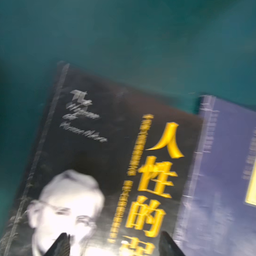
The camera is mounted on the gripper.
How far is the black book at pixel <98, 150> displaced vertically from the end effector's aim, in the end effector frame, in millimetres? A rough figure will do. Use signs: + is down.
-13
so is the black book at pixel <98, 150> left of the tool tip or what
Yes
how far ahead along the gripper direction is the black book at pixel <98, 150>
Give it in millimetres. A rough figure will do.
62
